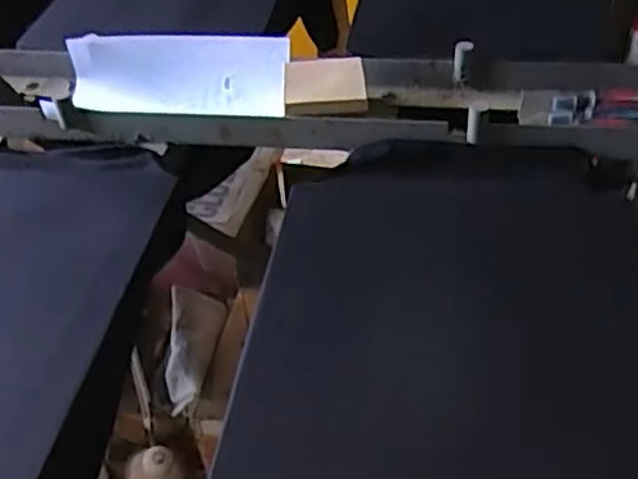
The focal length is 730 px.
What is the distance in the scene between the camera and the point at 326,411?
0.630 meters

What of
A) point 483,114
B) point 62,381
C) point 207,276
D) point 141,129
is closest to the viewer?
point 62,381

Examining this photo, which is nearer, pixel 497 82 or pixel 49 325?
pixel 49 325

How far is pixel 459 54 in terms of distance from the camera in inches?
40.87

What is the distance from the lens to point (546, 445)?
60.8cm

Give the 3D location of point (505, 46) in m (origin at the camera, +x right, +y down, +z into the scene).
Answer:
(0.267, -0.275, 1.054)

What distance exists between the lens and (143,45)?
1.151 m

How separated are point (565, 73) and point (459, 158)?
0.230m

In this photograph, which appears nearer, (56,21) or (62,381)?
(62,381)

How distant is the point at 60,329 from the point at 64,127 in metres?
0.405

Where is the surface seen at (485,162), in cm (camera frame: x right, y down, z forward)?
(21.2, -9.8, 93.6)

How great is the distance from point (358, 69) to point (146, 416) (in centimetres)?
79.9

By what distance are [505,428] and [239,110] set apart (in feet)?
2.234

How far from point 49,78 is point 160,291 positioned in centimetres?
55.9

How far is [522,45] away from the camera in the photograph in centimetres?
104.5

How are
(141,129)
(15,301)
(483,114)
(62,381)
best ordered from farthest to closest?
(141,129) → (483,114) → (15,301) → (62,381)

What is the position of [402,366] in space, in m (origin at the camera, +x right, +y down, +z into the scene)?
(0.076, 0.116, 0.662)

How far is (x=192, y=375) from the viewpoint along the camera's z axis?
138.4 cm

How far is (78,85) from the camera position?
117.4cm

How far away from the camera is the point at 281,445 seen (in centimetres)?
61.2

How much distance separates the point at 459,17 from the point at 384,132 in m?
0.227

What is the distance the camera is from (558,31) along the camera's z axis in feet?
3.365

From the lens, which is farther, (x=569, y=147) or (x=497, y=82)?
(x=497, y=82)
